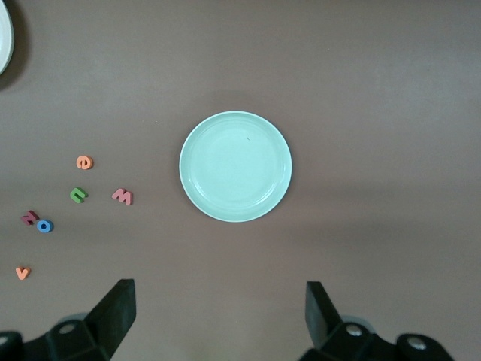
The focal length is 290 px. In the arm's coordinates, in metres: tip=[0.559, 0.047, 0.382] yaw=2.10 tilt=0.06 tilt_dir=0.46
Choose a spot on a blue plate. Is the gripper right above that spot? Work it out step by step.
Blue plate: at (236, 163)
Where the gripper would land: (235, 178)
Offset right in the picture ≈ 0.002 m
Offset up in the picture ≈ 0.028 m
Picture right, in the arm's axes = (cos(yaw), sin(yaw)) = (cos(2.10), sin(2.10)) = (-0.505, 0.863)
Picture up, in the arm's axes = (-sin(yaw), cos(yaw)) = (-0.863, -0.505)
Move = offset right × picture right + offset up × picture up = 0.002 × (-0.505, 0.863) + 0.028 × (-0.863, -0.505) = (-0.025, -0.012) m
New position = tip + move = (0.559, 0.047) + (-0.025, -0.012) = (0.534, 0.035) m
Length of the move = √((-0.025)² + (-0.012)²) = 0.028 m
Lined up (within 0.02 m)? 0.028 ≥ 0.02, so no
